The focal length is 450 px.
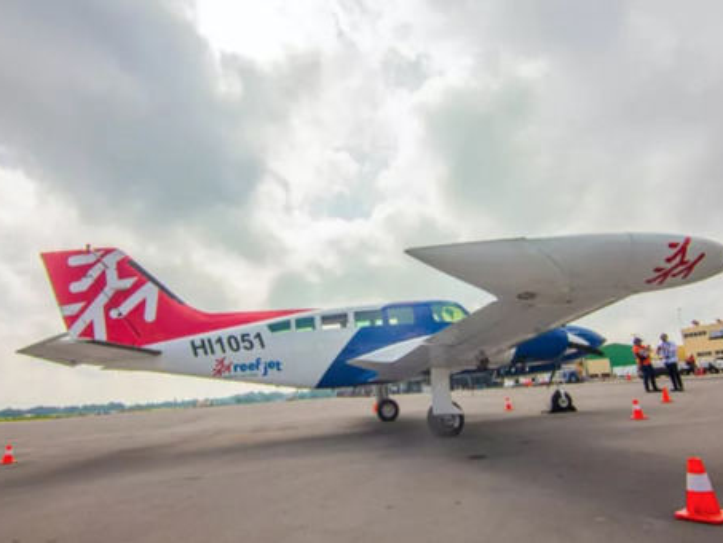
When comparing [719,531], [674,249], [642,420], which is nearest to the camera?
[719,531]

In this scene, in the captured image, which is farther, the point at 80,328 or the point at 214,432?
the point at 214,432

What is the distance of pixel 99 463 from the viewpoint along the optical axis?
929cm

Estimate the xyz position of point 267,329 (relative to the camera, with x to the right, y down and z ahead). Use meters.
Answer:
(-2.13, 1.36, 10.53)

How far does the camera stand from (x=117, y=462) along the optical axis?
933 centimetres

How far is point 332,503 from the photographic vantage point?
4.49 metres

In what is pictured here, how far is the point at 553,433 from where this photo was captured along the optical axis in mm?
8175

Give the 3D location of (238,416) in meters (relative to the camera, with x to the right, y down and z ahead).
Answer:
(-7.04, 8.45, 26.76)

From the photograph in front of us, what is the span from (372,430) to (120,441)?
8.52m

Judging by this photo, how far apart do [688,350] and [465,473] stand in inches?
3485

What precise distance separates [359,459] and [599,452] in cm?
349

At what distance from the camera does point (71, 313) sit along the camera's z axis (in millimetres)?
10852

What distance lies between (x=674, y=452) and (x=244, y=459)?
22.0ft

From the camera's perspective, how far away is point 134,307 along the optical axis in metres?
11.1

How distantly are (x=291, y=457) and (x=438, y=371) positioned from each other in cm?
310

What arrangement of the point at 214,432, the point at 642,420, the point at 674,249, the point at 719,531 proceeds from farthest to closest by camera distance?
1. the point at 214,432
2. the point at 642,420
3. the point at 674,249
4. the point at 719,531

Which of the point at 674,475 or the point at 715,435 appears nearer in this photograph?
the point at 674,475

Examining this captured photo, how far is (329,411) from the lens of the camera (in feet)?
75.6

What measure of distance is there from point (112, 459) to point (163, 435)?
6240 mm

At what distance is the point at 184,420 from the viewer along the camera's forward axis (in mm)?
25746

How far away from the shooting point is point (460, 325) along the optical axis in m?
7.08

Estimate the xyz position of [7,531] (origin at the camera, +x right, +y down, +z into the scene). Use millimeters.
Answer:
(-3414, 2525, 4649)

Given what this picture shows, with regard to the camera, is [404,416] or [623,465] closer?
[623,465]
